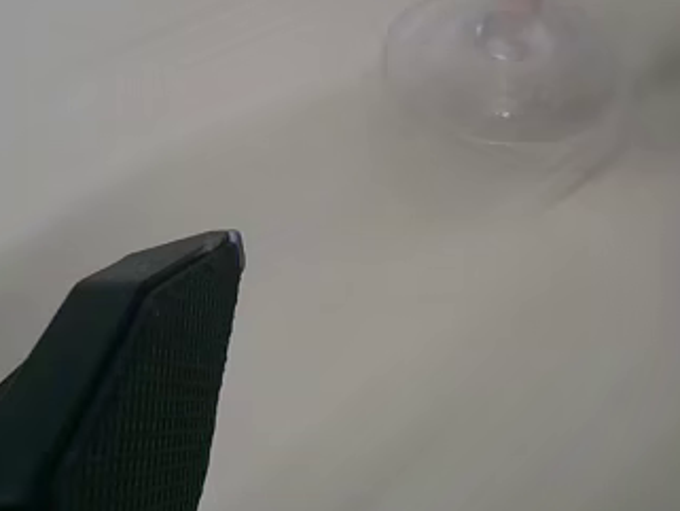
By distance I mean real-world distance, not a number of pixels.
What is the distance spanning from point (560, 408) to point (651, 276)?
0.046 meters

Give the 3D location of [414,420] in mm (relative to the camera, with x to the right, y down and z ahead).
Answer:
(17, 37, 190)

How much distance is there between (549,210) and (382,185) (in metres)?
0.048

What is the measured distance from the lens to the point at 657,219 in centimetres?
21.8

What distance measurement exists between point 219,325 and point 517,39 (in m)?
0.207

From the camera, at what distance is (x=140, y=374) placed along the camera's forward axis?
74 millimetres

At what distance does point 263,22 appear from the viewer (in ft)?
0.981

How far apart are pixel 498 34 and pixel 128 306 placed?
8.93 inches

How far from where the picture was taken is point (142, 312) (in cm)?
7.7

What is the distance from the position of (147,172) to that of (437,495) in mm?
132

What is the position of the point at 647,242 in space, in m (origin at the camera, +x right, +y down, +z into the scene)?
(0.081, -0.003, 0.214)

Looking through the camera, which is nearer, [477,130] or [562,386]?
[562,386]

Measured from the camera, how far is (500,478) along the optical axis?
0.583 ft

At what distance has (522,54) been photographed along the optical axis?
0.270m

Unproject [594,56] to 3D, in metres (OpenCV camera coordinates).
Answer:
(0.084, -0.066, 0.265)

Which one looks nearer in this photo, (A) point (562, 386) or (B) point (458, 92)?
(A) point (562, 386)

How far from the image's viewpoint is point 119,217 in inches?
9.64

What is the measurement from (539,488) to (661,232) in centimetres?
8.1

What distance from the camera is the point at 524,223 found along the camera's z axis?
0.737ft

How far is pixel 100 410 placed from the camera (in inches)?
2.65
